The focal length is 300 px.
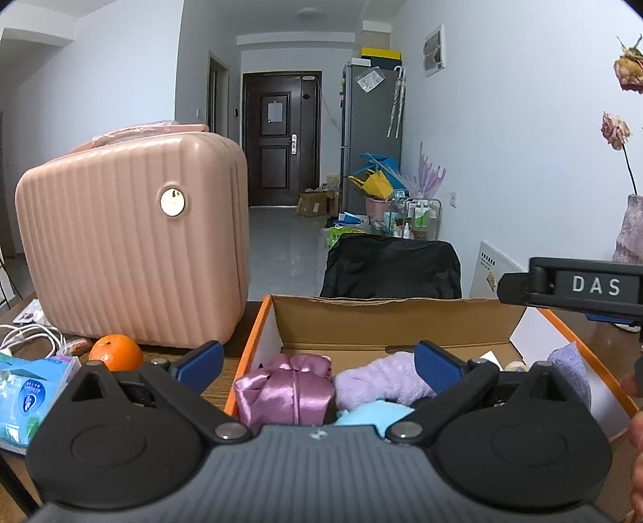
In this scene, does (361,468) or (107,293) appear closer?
(361,468)

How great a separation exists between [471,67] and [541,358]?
159.2 centimetres

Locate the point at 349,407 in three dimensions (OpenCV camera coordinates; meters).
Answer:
(0.023, 0.107, 0.216)

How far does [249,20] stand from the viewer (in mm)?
2751

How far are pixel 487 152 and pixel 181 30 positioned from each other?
8.229 ft

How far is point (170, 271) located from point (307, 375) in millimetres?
169

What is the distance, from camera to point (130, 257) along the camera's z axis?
257 millimetres

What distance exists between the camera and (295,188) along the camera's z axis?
4483mm

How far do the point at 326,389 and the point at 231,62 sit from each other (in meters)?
4.343

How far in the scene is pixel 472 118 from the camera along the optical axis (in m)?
1.294

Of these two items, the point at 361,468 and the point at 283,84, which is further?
the point at 283,84

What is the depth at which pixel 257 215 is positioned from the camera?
4.109 meters

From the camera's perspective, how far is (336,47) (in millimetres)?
3511

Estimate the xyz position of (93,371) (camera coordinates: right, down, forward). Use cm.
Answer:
(-7.5, 3.4, 7.4)

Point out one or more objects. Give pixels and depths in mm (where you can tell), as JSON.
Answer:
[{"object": "open cardboard box", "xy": [402, 318], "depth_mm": 320}, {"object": "blue tissue pack", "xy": [32, 394]}, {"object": "pink ribbed case", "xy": [136, 241], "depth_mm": 251}, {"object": "purple cloth", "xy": [570, 369]}]

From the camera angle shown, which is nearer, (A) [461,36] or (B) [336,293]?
(B) [336,293]

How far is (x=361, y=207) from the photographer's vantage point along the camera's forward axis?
9.257ft

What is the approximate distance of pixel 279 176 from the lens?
14.424 ft
